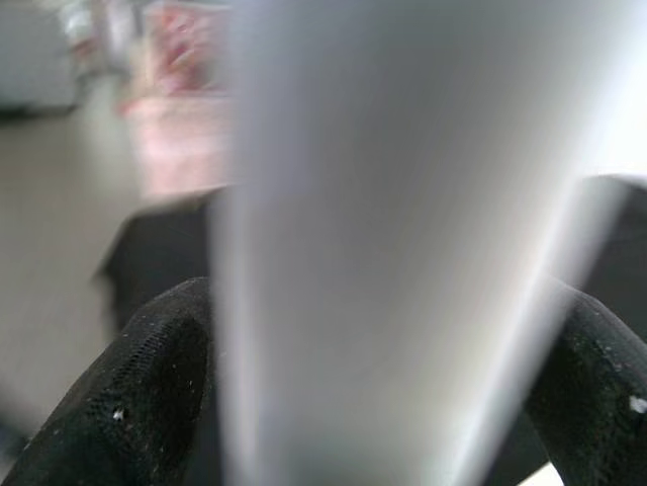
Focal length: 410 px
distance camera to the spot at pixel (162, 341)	69 millimeters
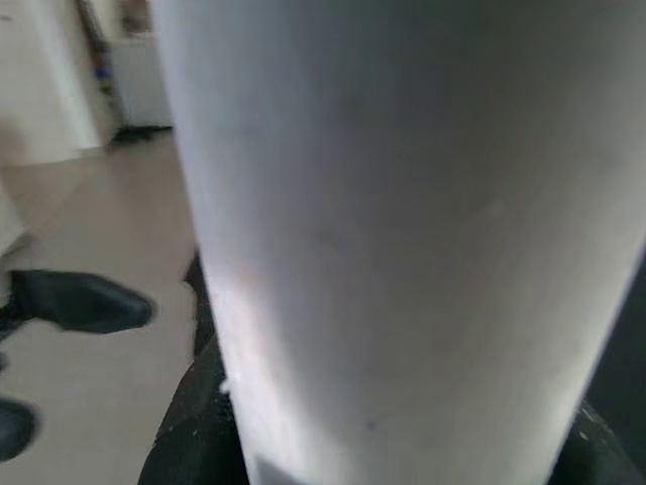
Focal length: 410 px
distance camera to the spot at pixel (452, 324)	52 millimeters
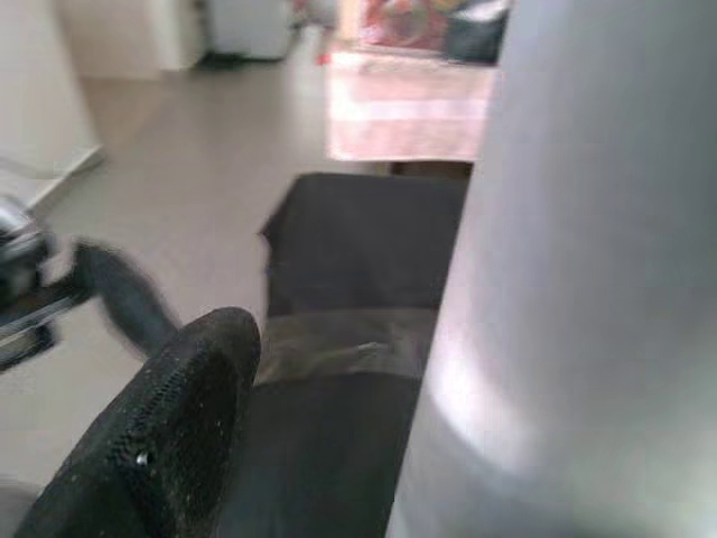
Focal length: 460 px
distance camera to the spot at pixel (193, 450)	68 millimeters
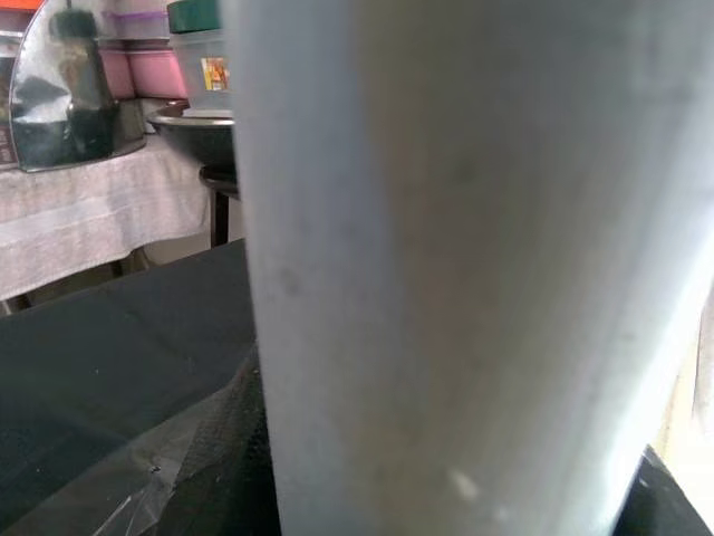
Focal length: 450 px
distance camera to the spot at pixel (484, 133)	47 millimeters
